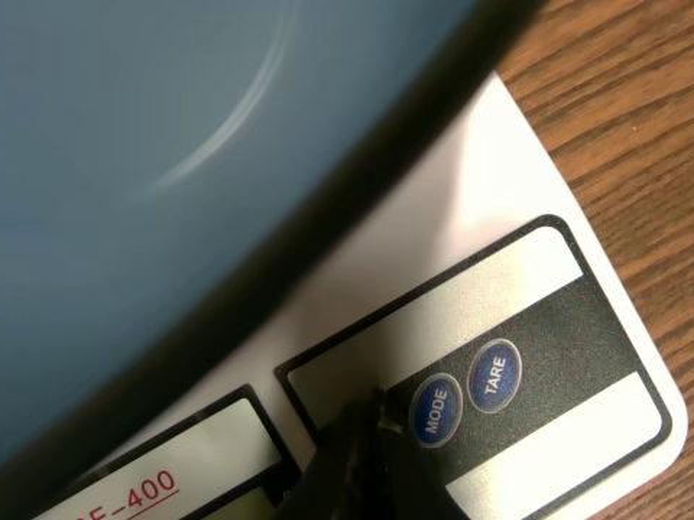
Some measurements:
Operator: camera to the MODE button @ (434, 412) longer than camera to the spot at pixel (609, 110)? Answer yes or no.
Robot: no
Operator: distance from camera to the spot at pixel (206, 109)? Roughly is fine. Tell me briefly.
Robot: 0.11 m or so.
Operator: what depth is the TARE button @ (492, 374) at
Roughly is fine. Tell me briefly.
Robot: 0.10 m or so.
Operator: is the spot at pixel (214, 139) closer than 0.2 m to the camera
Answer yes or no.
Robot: yes
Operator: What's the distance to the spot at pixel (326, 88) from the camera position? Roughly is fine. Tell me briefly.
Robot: Roughly 0.11 m from the viewpoint.
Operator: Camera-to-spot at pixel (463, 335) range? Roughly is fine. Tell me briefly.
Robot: Looks like 0.10 m.
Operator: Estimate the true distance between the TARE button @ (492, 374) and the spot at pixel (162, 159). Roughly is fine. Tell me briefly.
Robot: Just about 0.09 m.
